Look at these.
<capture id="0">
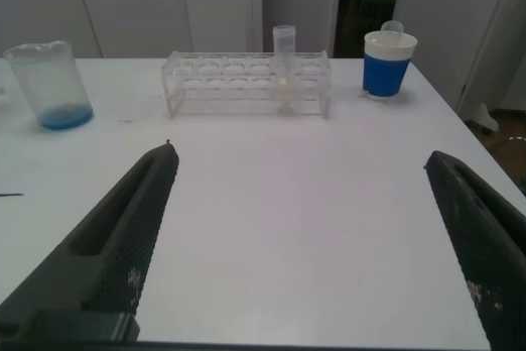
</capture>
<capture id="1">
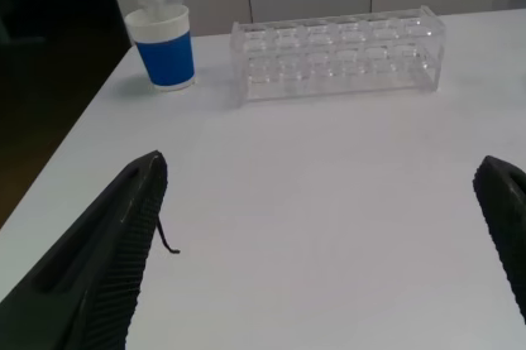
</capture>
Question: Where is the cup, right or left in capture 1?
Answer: left

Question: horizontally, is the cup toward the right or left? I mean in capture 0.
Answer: right

